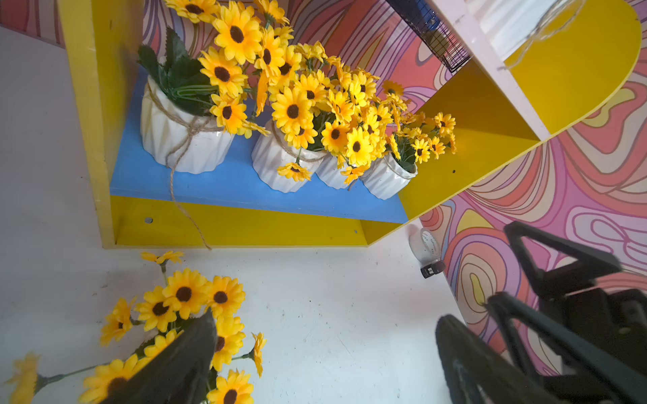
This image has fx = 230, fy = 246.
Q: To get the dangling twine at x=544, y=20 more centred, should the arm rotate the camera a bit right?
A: yes
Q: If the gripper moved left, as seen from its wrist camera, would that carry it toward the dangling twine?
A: no
